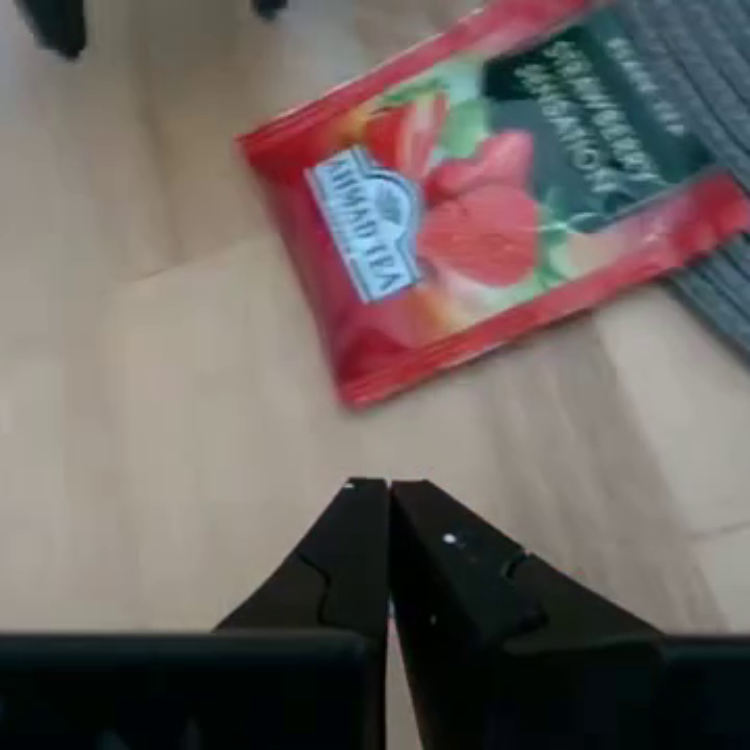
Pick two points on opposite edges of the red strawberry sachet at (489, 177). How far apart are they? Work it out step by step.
Physical size ~ 7.9 cm
Edge pixels: (295, 265), (665, 98)
Size in pixels = sqrt((665 - 295)**2 + (265 - 98)**2) = 406 px
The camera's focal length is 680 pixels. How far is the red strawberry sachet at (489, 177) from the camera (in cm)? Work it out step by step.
Depth = focal length * physical size / size in pixels = 680 * 7.9 / 406 = 13.2 cm
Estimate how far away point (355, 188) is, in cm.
14.0
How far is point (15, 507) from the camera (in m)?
0.140
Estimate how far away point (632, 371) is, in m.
0.119
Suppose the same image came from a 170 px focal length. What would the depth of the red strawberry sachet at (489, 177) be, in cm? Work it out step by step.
Depth = focal length * physical size / size in pixels = 170 * 7.9 / 406 = 3.3 cm
